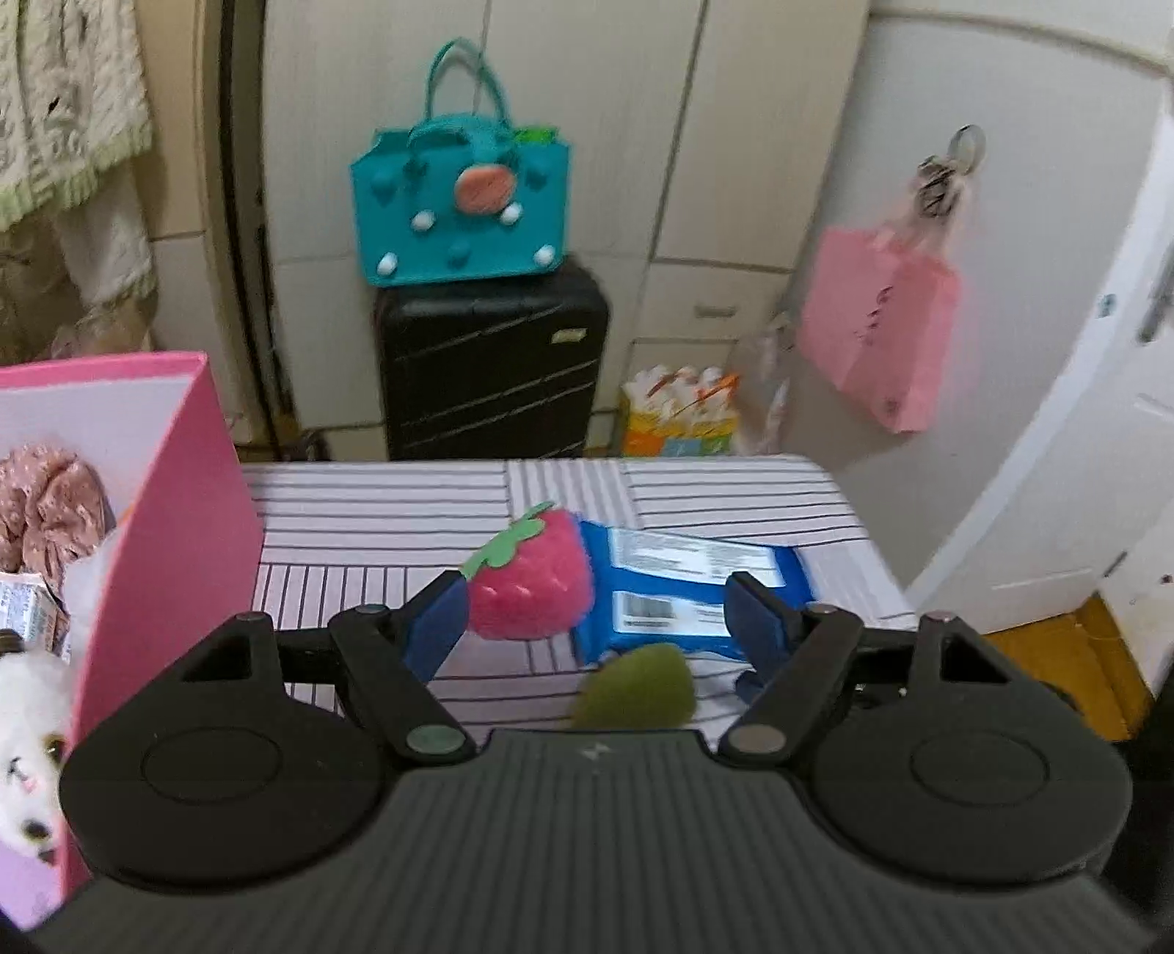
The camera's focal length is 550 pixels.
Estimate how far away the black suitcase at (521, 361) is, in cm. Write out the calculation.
Real size ≈ 34.0 cm
Edge pixels: (381, 376), (601, 354)
Size in the image = √((601 - 381)² + (376 - 354)²) = 221 px
Distance = focal length × real size / size in the image = 550 × 34.0 / 221 = 84.6 cm
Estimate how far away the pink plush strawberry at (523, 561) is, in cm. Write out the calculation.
Real size ≈ 5.3 cm
Edge pixels: (518, 519), (535, 639)
Size in the image = √((535 - 518)² + (639 - 519)²) = 121 px
Distance = focal length × real size / size in the image = 550 × 5.3 / 121 = 24.1 cm
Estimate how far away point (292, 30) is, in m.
0.539
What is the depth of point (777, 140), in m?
0.881
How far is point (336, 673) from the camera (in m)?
0.084
